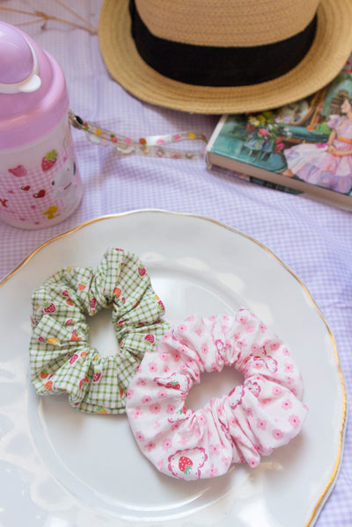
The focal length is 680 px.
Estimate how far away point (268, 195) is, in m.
0.546
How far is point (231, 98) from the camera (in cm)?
54.9
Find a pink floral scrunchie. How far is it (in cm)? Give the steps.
Position in the image: (224, 415)
Edges: (136, 439), (291, 358)
Size in the image = sqrt((291 - 136)^2 + (439 - 358)^2) = 175 px
True size ≈ 10.9 cm
Distance = focal length * true size / size in the image = 680 * 10.9 / 175 = 42.4 cm
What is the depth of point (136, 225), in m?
0.502
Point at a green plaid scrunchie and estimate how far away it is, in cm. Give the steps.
Position in the image: (71, 330)
Edges: (69, 402), (126, 251)
Size in the image = sqrt((126 - 69)^2 + (402 - 251)^2) = 161 px
True size ≈ 10.6 cm
Distance = focal length * true size / size in the image = 680 * 10.6 / 161 = 44.8 cm
